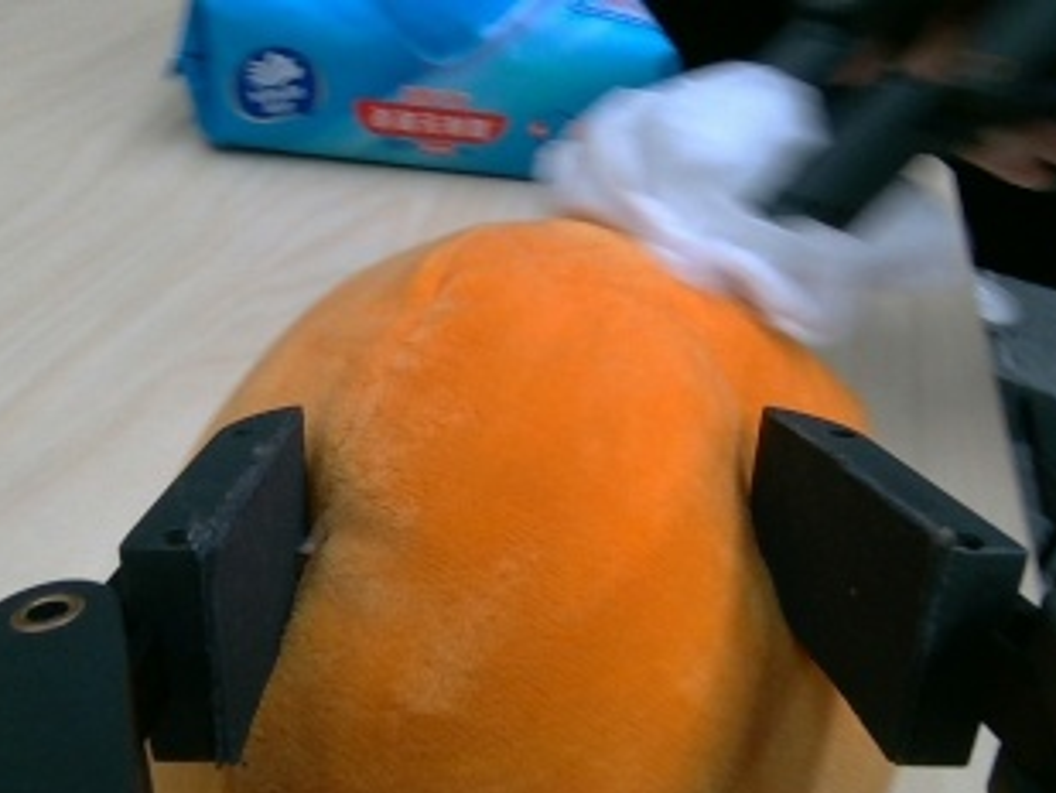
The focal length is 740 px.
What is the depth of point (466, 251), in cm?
10.8
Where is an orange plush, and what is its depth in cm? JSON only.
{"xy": [541, 661], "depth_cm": 8.0}
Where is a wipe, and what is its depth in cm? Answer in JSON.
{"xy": [674, 158], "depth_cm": 12.7}
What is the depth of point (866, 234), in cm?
13.6
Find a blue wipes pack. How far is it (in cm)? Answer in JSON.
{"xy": [432, 83], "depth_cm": 29.1}
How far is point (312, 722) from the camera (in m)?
0.081
